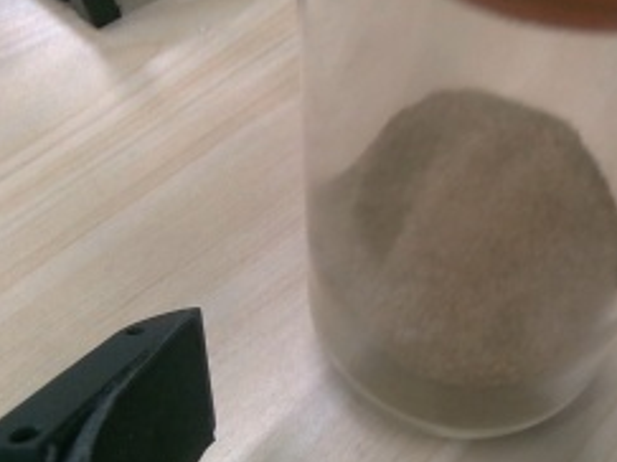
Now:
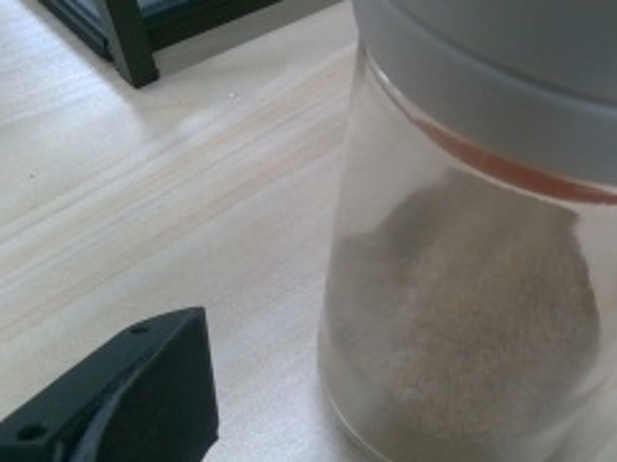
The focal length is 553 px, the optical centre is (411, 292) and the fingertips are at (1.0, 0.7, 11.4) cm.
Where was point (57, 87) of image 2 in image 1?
[10, 33]
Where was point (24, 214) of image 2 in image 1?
out of view
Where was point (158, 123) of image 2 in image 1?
[124, 64]
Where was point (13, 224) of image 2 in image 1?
out of view
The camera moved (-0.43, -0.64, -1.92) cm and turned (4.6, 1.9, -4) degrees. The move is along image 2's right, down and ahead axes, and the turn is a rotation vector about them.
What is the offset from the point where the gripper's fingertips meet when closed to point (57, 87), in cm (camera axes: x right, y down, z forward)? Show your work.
Match in image 1: (10, 33)
Lens distortion: small
Corrected for the turn = (10, 33) rotated by (-4.6, -1.9, 4) degrees = (14, 53)
Disparity in x = 14 - 57 = -43 px
Pixels from centre = 14 - 411 = -397 px
Depth = (focal length * move right - pixels from centre * move ahead) / disparity = (553 * (-0.43) - (-397) * (-1.92)) / (-43) = (-237.79 - 762.24) / (-43) = -1000.03 / (-43) = 23.3 cm
Right of the camera ≈ -15.1 cm
Down from the camera ≈ -8.7 cm
Offset = (right, down, depth) - fingertips = (-15.1, -8.7, 23.3) - (1.0, 0.7, 11.4) = (-16.1, -9.4, 11.9) cm
Between the fingers? no
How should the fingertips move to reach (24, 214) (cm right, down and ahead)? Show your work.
Match in image 1: out of view, so can't triangulate
Depth by eye ≈ 20.0 cm
Right of the camera ≈ -14.2 cm
Down from the camera ≈ -2.9 cm
Offset = (right, down, depth) - fingertips = (-14.2, -2.9, 20.0) - (1.0, 0.7, 11.4) = (-15.2, -3.6, 8.6) cm
Between the fingers? no
